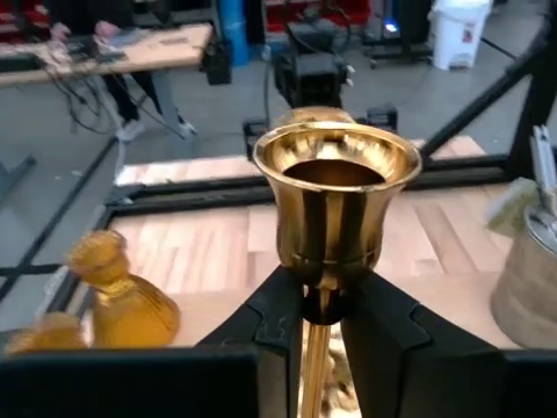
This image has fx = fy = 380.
Checking: how far is pixel (x=215, y=92) from my camera right now in mm? A rough figure will do. Spell it out. -> Three thousand six hundred twenty-seven millimetres.
What is the depth value of pixel (x=308, y=74) in mm? A rough figure will do. Spell it out. -> Four hundred twenty-four millimetres.
Need depth of pixel (x=332, y=249) from the camera. [mm] A rough figure will do. Spell it out. -> Eighty-one millimetres.
distance from camera to pixel (x=96, y=321) in mm? A rough figure will do. Spell it out. -> Two hundred seventy-six millimetres.
Based on this photo, what's the distance between pixel (x=96, y=321) and pixel (x=127, y=69) in mm? A rough figure will do. Spell it out. -> One thousand eight hundred fifty-four millimetres.
Find the real distance, not the image one, between pixel (x=332, y=249) and pixel (x=308, y=74). [mm] A rough figure will do. Spell it out. -> Three hundred seventy-nine millimetres.
How far away does pixel (x=512, y=319) sit from the point where this was shot in mm? A rough figure will do. Spell it out. -> Two hundred sixty-three millimetres.
Say whether pixel (x=127, y=69) is located less than 2800 millimetres from the camera that shot this. Write 1 for yes and 0 for no. -> 1
